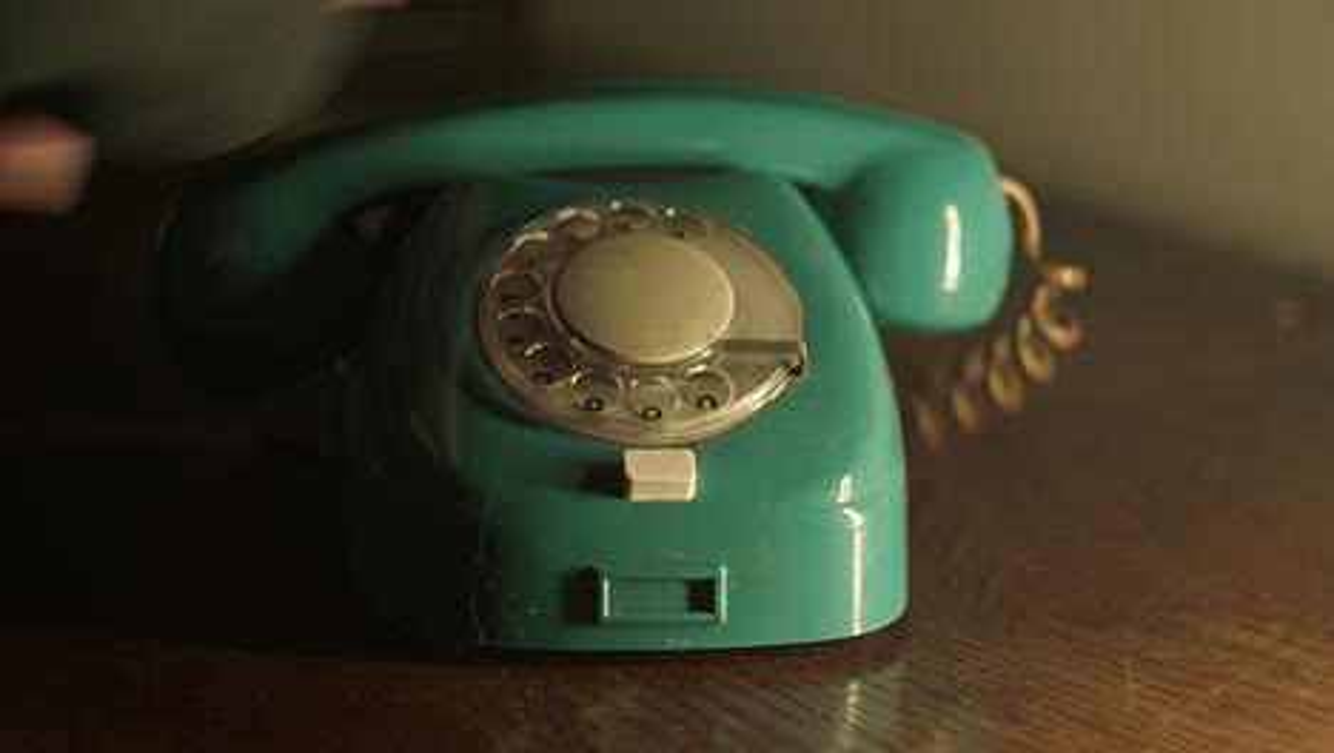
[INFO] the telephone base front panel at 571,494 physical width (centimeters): 12.9
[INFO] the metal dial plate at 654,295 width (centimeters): 8.1
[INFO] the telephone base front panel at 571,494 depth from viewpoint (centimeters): 68.1
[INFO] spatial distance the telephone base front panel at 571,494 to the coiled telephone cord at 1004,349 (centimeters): 25.3
